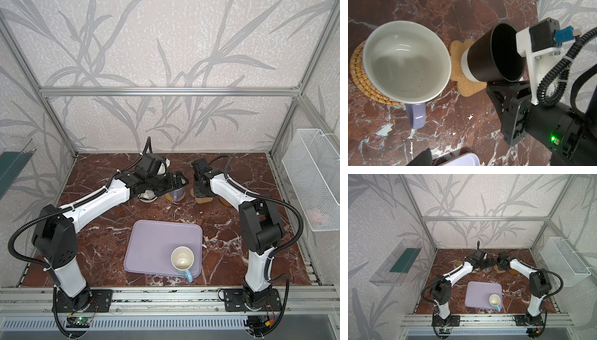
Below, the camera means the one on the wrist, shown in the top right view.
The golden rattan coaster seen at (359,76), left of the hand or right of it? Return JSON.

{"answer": "left"}

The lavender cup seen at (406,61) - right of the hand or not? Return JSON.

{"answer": false}

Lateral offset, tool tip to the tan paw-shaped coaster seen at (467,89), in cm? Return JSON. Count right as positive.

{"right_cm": -5.1}

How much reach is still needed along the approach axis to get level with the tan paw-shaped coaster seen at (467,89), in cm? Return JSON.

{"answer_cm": 19.6}

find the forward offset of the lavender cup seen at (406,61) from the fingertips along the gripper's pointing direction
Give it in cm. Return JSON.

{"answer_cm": 14.5}

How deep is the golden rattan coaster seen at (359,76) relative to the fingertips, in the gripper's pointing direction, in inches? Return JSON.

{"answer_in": 4.0}

